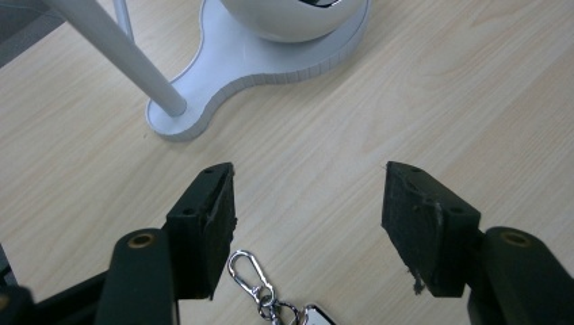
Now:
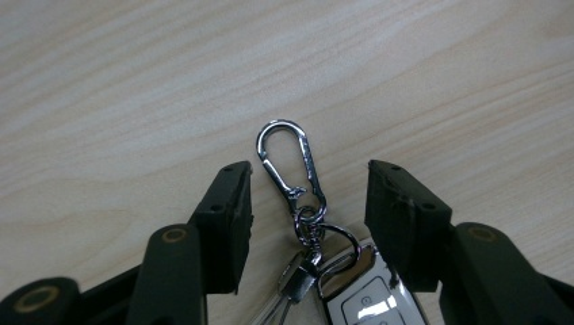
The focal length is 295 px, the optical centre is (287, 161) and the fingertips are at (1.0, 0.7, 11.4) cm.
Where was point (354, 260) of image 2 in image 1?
[297, 315]
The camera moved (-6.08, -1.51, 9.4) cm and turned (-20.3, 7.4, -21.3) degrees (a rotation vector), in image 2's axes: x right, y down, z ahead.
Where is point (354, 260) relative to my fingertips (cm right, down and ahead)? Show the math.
Same point in image 1: (297, 315)
Lens distortion: small
Corrected for the turn = (297, 315) rotated by (20.3, -7.4, 21.3) degrees = (227, 189)
Disparity in x = 227 - 354 = -127 px
Pixels from centre = 227 - 287 = -60 px
Depth = (focal length * move right - pixels from centre * move ahead) / disparity = (295 * (-6.08) - (-60) * 9.4) / (-127) = (-1793.6 - (-564)) / (-127) = -1229.6 / (-127) = 9.7 cm
Right of the camera = (x - centre x) * depth / focal length = (354 - 287) * 9.7 / 295 = 2.2 cm
Down from the camera = (y - centre y) * depth / focal length = (260 - 161) * 9.7 / 295 = 3.3 cm
From the fingertips = (right, down, depth) - fingertips = (2.2, 3.3, 9.7) - (1.0, 0.7, 11.4) = (1.2, 2.6, -1.7) cm
If I closed now, would that point be between the fingertips? no
